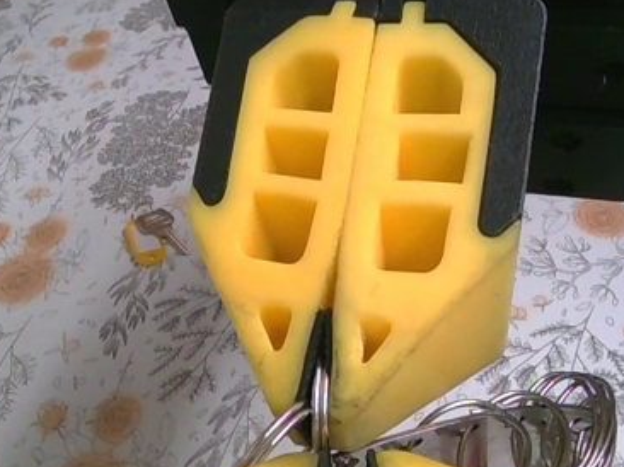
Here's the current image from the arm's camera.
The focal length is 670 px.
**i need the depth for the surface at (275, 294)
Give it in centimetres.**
9.6 cm

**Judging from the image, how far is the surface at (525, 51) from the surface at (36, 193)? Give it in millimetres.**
491 mm

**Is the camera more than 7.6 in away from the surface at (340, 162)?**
No

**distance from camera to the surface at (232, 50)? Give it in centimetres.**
11.0 cm

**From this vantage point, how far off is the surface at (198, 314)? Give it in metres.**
0.423 m

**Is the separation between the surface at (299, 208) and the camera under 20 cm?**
Yes

